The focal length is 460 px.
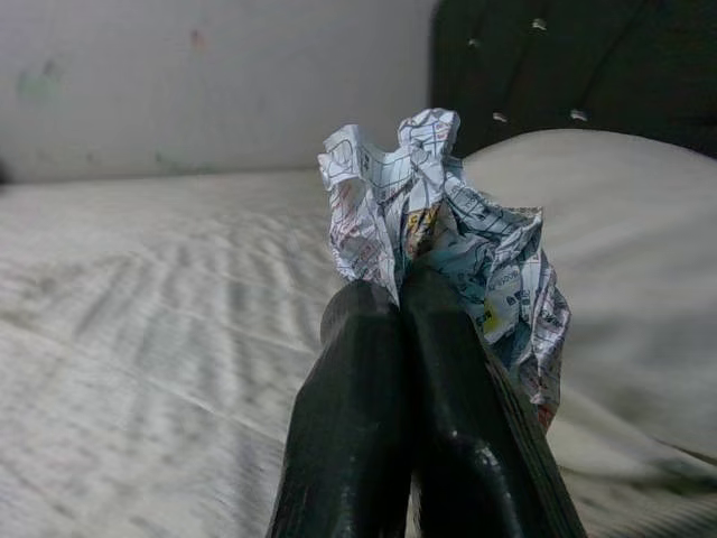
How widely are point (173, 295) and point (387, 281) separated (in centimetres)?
49.1

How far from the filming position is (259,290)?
0.541 metres

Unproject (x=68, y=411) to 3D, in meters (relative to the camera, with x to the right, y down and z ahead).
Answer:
(-0.213, 0.107, 0.333)

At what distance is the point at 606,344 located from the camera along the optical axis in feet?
0.872

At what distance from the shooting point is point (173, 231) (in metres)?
0.794

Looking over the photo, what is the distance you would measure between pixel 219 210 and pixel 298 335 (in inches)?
23.16

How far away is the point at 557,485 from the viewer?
0.061m

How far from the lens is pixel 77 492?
0.865ft

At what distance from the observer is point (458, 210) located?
11.3 centimetres

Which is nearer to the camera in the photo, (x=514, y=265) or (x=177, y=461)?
(x=514, y=265)

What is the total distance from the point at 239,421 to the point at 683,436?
27.2cm

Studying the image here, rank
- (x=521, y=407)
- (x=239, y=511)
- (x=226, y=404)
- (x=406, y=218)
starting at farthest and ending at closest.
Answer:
(x=226, y=404)
(x=239, y=511)
(x=406, y=218)
(x=521, y=407)

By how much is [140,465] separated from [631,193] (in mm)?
367

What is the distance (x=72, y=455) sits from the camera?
0.291 metres

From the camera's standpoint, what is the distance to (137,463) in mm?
284

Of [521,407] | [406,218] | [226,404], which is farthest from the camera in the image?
[226,404]

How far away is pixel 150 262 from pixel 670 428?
613 millimetres

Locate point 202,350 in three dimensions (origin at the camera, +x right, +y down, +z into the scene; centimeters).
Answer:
(-14.3, 7.7, 41.4)

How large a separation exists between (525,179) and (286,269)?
1.125ft

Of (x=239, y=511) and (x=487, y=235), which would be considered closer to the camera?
(x=487, y=235)

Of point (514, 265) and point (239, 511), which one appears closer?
point (514, 265)

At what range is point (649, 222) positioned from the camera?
0.284 m

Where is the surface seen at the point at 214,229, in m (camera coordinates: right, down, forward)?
(-0.255, -0.065, 0.801)
